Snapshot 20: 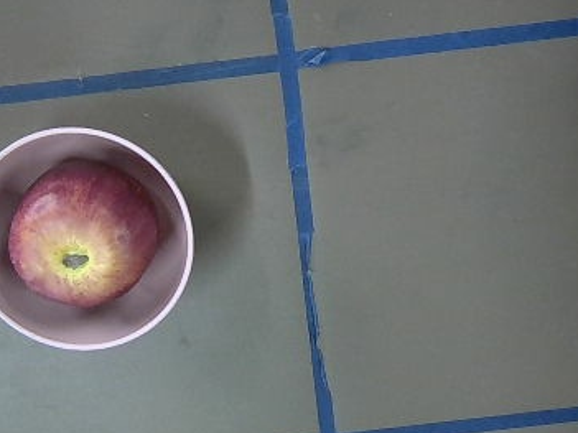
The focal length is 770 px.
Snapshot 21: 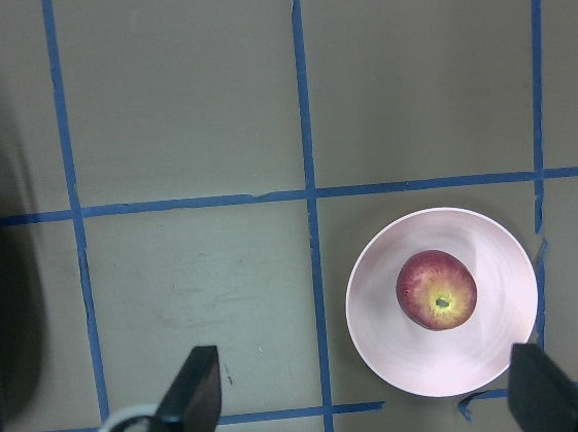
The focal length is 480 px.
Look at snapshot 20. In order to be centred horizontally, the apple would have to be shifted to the right.
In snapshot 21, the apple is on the right.
